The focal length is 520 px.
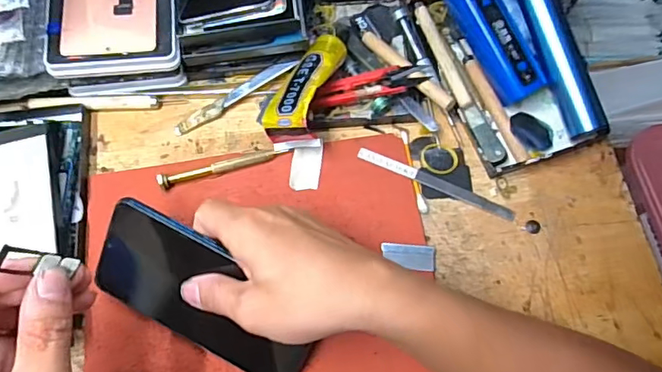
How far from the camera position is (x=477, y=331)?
0.288 metres

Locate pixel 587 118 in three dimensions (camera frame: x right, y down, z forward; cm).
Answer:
(19.8, -5.2, 39.9)

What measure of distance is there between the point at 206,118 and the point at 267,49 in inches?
2.99

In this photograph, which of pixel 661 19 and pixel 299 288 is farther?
pixel 661 19

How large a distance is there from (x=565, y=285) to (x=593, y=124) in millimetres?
125

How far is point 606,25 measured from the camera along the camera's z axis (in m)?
0.567

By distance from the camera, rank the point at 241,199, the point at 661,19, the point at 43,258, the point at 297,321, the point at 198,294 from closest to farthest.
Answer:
the point at 43,258
the point at 297,321
the point at 198,294
the point at 241,199
the point at 661,19

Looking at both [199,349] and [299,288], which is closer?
[299,288]

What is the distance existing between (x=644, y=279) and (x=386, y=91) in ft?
0.785

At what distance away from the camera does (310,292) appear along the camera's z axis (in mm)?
286

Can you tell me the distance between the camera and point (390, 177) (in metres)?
0.408

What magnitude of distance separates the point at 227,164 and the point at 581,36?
0.415m

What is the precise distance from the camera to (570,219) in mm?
399

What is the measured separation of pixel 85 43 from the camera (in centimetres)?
39.9

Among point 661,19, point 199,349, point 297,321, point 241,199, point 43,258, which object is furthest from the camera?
point 661,19

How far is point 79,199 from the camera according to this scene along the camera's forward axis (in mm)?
401

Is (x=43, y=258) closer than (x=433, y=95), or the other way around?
(x=43, y=258)

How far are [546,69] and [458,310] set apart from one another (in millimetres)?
225

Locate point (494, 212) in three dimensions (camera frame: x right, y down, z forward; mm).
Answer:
(127, 21, 401)

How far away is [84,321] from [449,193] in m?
0.288

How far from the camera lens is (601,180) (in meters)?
0.409

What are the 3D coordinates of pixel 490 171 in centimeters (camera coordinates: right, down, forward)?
(12.6, -1.2, 40.8)

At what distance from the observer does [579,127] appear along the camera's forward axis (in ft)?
1.321
